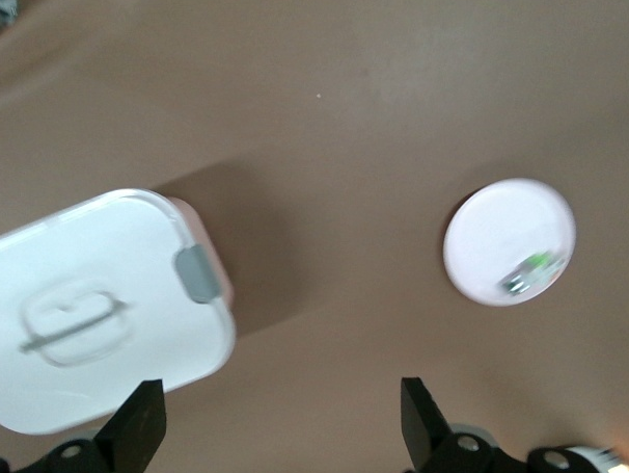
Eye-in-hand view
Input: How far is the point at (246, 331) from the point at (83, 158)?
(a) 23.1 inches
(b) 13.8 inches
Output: (b)
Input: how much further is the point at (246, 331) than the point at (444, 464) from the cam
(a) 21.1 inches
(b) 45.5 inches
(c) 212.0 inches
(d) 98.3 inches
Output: (a)
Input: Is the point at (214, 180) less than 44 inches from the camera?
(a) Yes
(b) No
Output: (a)
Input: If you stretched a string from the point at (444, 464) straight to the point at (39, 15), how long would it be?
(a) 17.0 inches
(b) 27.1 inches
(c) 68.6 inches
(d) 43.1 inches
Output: (b)
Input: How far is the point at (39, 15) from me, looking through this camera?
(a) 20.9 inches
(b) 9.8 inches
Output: (a)
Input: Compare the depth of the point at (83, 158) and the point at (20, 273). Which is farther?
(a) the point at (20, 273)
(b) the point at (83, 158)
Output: (b)
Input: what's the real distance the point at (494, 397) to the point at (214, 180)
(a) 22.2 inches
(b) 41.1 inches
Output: (a)
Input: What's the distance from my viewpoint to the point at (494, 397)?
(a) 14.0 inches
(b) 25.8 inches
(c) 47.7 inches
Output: (b)
